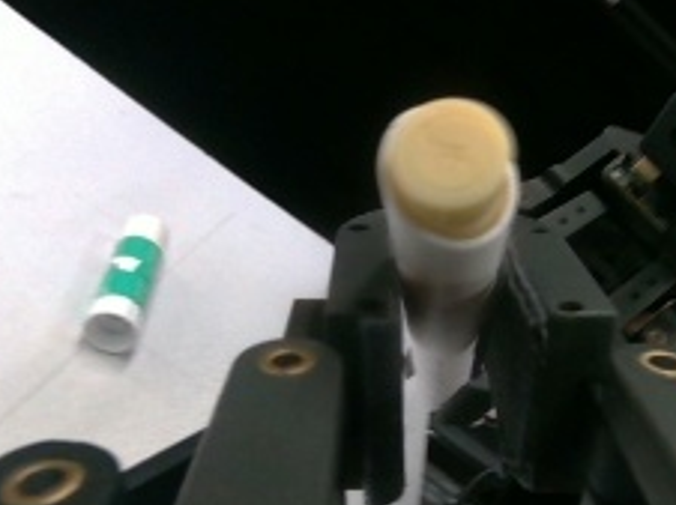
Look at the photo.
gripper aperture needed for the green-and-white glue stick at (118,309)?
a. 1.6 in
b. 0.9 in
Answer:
b
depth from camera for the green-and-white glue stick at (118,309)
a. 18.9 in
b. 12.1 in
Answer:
b
